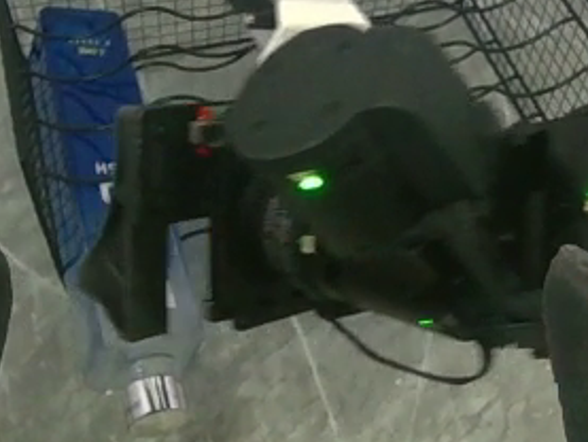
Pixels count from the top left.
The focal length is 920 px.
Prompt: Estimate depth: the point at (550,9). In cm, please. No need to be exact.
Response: about 79 centimetres

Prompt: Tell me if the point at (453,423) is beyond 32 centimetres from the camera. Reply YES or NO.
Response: YES

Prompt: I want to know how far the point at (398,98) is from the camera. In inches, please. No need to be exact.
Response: about 10 inches

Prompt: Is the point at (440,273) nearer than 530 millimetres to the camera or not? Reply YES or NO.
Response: YES

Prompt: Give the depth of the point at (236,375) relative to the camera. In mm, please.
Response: about 584 millimetres

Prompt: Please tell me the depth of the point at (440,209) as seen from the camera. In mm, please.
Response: about 292 millimetres

